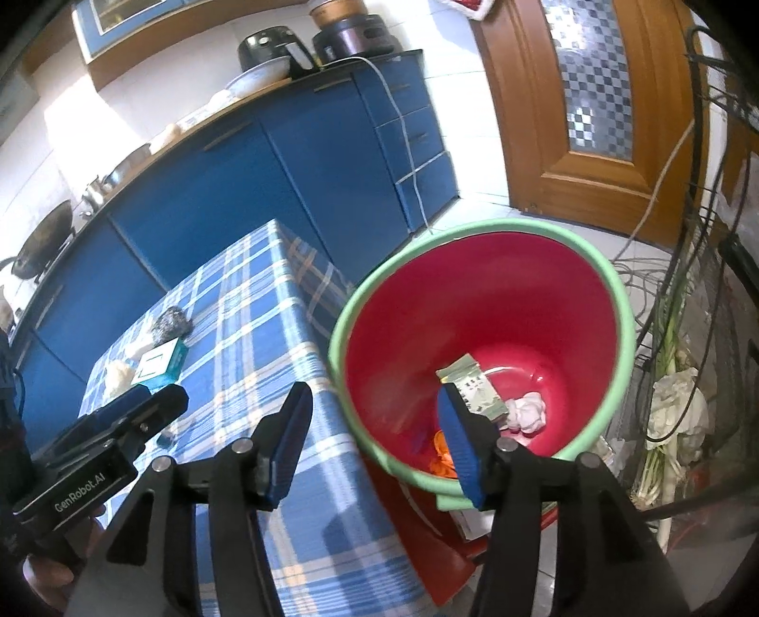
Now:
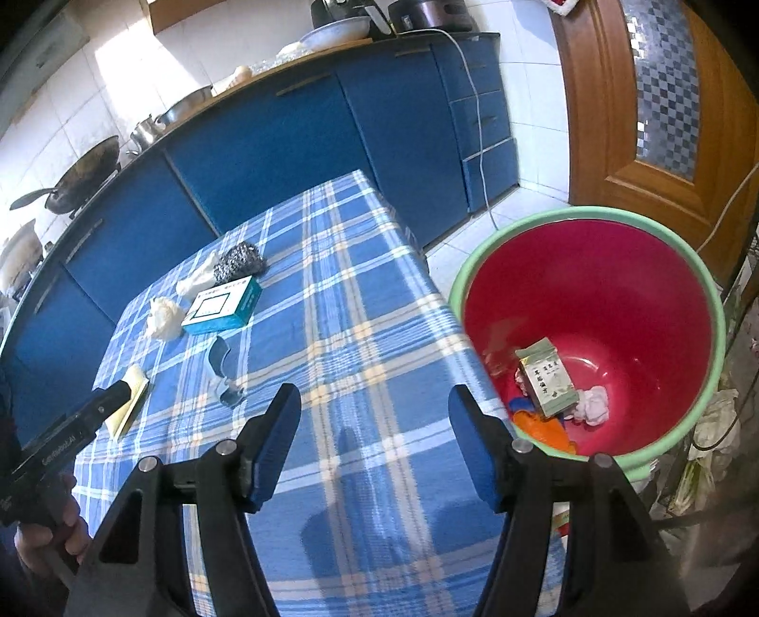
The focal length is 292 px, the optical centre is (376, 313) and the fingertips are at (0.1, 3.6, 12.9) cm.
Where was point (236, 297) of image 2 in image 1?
[167, 358]
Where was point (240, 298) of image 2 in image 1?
[170, 358]
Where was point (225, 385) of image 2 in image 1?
[159, 433]
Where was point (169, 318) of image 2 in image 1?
[122, 379]
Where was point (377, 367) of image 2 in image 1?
[257, 410]
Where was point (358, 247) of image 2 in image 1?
[257, 303]
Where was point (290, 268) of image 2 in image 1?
[209, 326]
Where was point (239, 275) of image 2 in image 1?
[170, 337]
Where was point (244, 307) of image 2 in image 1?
[173, 365]
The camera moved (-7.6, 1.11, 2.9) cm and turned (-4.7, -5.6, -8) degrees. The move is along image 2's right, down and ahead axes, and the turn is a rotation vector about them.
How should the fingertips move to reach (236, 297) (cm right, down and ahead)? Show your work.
Match in image 1: (167, 358)
Lens distortion: too large to triangulate
Depth by eye ≈ 25.3 cm
Right of the camera ≈ -13.2 cm
Down from the camera ≈ -1.5 cm
Offset = (right, down, depth) - fingertips = (-13.2, -1.5, 25.3) - (0.1, 3.6, 12.9) = (-13.3, -5.1, 12.4) cm
Between the fingers? no
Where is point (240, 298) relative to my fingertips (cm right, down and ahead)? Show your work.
Match in image 1: (170, 358)
Lens distortion: too large to triangulate
Depth by eye ≈ 24.9 cm
Right of the camera ≈ -12.6 cm
Down from the camera ≈ -1.4 cm
Offset = (right, down, depth) - fingertips = (-12.6, -1.4, 24.9) - (0.1, 3.6, 12.9) = (-12.7, -5.0, 12.0) cm
Between the fingers? no
